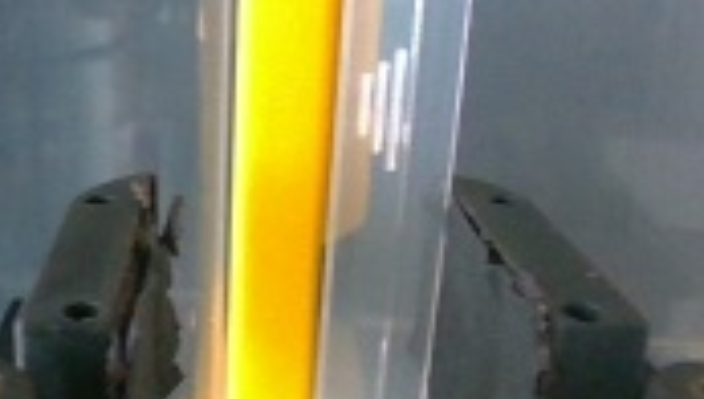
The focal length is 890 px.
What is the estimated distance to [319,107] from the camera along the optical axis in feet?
0.367

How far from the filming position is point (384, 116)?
0.354ft

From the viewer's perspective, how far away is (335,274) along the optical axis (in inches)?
4.58

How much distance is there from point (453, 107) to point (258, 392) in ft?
0.157

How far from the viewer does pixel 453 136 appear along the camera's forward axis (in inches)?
4.13

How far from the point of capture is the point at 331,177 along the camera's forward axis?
114 mm

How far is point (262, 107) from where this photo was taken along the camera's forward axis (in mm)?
112

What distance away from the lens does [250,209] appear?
11.5 cm

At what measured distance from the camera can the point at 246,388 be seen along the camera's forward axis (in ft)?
0.400

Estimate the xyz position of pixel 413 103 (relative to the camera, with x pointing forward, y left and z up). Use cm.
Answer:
(10.6, -0.7, 1.1)

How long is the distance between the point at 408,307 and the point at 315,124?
0.084 ft

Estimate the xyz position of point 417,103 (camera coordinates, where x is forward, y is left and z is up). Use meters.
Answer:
(0.106, -0.007, 0.011)

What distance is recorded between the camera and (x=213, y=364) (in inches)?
5.08

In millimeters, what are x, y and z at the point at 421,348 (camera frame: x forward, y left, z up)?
(108, -8, -18)
